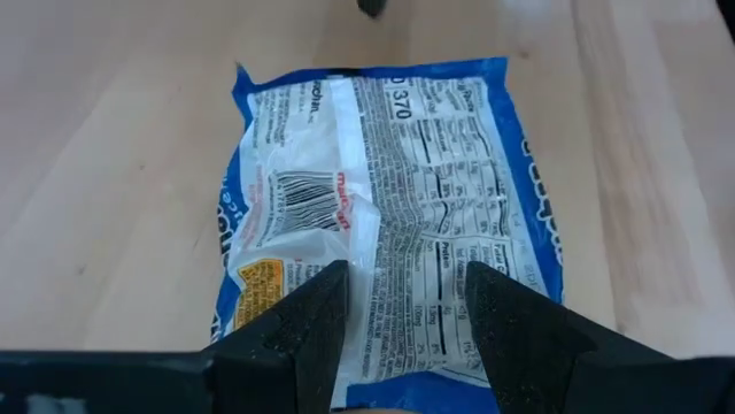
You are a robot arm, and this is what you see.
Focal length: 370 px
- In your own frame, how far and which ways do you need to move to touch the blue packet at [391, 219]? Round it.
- left by 0.00 m; up by 0.01 m; forward by 0.02 m
